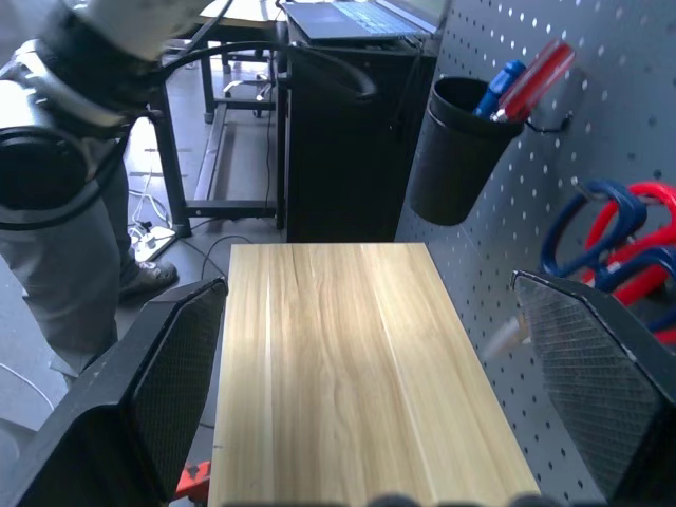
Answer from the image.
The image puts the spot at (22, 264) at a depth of 70 cm.
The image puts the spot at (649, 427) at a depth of 6 cm.
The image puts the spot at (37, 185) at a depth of 26 cm.
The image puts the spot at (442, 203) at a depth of 36 cm.
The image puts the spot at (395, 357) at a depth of 41 cm.
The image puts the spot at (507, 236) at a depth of 42 cm.
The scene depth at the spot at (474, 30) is 47 cm.
